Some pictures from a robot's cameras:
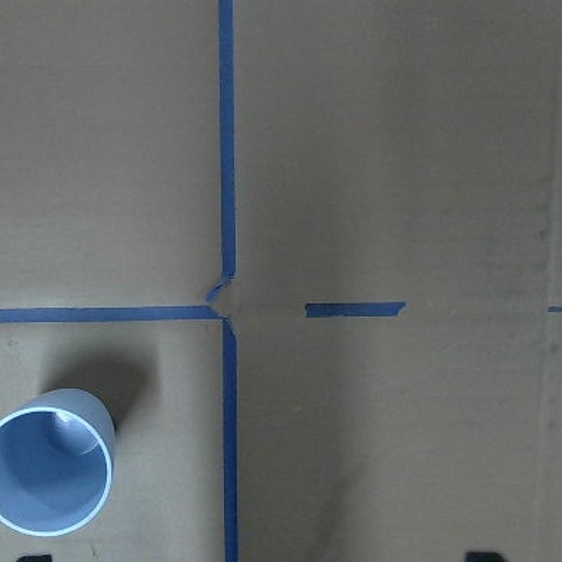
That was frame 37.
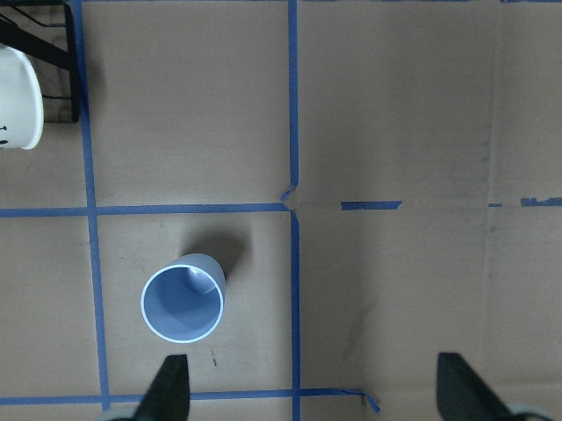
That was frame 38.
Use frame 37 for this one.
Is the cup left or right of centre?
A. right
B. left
B
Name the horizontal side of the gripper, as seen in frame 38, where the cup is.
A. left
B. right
A
